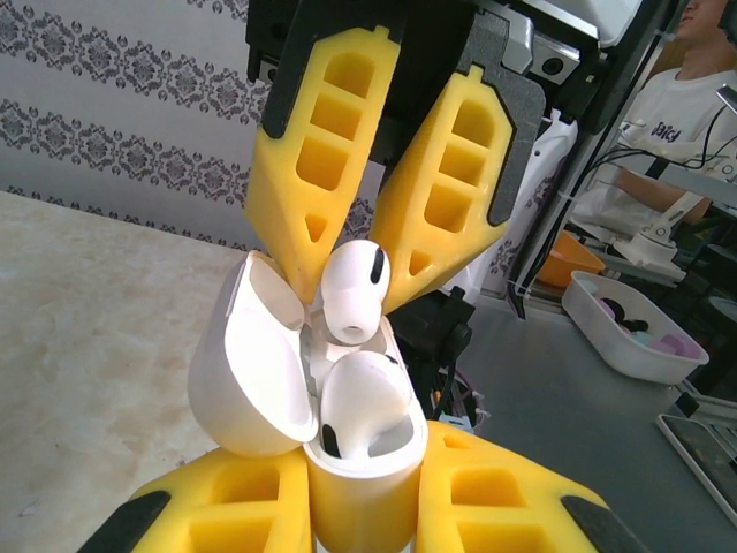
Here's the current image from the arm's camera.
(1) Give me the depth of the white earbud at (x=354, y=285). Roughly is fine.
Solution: ~9 cm
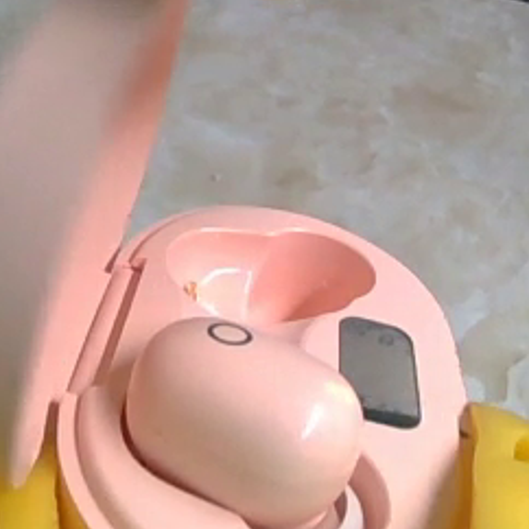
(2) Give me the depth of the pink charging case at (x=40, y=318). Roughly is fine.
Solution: ~6 cm
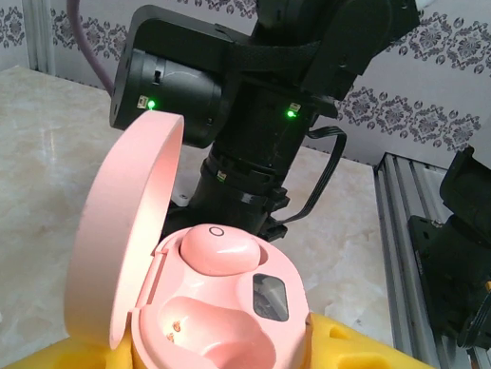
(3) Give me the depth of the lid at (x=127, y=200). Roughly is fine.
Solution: ~6 cm
